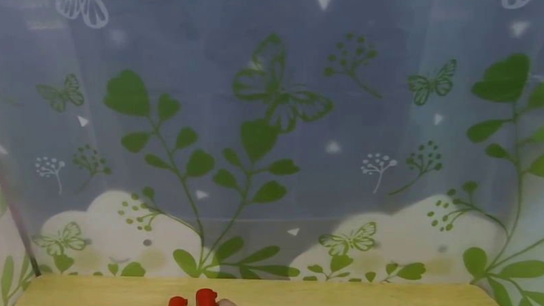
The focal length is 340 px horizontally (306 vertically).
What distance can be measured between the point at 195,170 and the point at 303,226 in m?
0.251

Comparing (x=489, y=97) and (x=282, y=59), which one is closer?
(x=282, y=59)

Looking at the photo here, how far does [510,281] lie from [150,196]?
2.352 ft

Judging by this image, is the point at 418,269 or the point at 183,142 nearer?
the point at 183,142

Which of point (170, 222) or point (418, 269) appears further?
point (418, 269)

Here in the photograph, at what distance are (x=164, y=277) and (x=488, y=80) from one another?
0.723m

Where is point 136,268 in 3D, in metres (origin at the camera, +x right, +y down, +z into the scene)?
(-0.301, 0.286, 0.704)

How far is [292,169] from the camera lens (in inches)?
24.90

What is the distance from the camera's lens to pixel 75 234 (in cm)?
65.3

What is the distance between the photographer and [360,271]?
76.5 cm

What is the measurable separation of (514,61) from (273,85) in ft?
1.218

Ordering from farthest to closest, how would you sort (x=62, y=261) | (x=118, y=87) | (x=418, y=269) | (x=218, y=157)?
1. (x=418, y=269)
2. (x=62, y=261)
3. (x=218, y=157)
4. (x=118, y=87)

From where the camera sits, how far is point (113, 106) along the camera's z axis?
1.815 ft

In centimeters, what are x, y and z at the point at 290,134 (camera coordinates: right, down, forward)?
(3.0, -3.4, 61.3)

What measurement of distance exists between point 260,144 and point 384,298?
454 mm

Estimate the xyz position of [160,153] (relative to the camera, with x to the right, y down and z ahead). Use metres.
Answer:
(-0.201, -0.001, 0.599)

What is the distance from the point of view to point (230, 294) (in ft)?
2.241

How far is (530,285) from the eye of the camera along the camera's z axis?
2.251 ft

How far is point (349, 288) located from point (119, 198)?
535 mm

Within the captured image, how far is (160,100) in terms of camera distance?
0.560 m

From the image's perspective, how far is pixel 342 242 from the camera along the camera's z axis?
2.355 ft

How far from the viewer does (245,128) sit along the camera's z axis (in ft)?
1.932

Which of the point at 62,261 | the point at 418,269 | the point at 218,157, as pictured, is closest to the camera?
the point at 218,157
